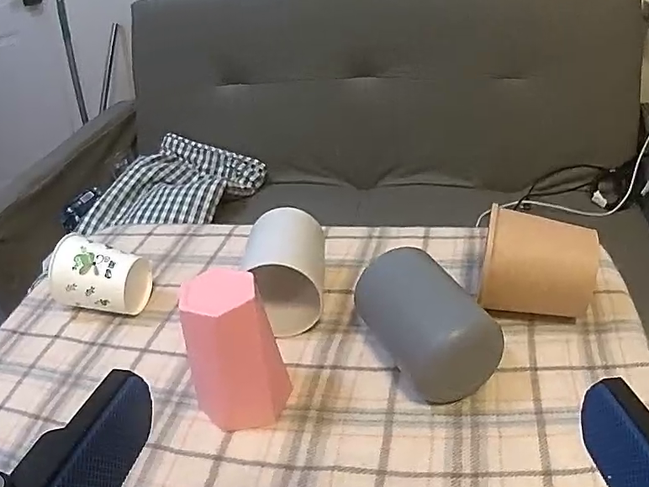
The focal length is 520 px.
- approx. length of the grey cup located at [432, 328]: 11.7 cm.
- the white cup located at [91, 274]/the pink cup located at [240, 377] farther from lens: The white cup.
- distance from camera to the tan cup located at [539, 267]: 37.1 cm.
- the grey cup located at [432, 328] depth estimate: 32.0 cm.
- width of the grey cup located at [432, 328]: 6.4 cm.
